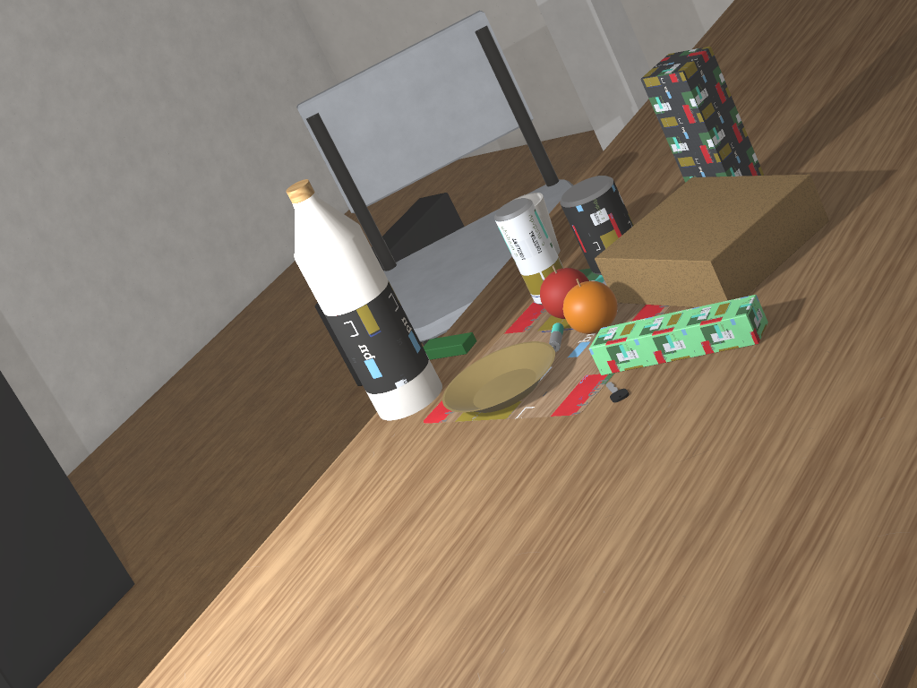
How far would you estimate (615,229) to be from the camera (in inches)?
88.84

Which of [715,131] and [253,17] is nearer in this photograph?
[715,131]

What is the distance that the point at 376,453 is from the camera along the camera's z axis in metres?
2.130

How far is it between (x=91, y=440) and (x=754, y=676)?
3.663m

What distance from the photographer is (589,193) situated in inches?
88.54

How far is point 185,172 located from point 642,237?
3.272 meters

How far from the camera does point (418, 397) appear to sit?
2.178m

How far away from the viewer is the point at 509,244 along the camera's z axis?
2.261 m

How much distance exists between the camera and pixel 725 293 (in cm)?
203.4

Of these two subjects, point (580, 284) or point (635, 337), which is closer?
point (635, 337)

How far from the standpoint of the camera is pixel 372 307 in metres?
2.129

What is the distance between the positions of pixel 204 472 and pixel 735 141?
244.4cm

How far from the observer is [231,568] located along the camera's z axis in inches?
152.92

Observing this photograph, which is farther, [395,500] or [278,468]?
[278,468]

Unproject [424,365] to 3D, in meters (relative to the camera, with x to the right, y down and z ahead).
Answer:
(-0.041, 0.027, 2.184)

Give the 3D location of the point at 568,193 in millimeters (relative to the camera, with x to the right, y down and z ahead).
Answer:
(141, -194, 2284)

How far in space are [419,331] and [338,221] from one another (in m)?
1.225
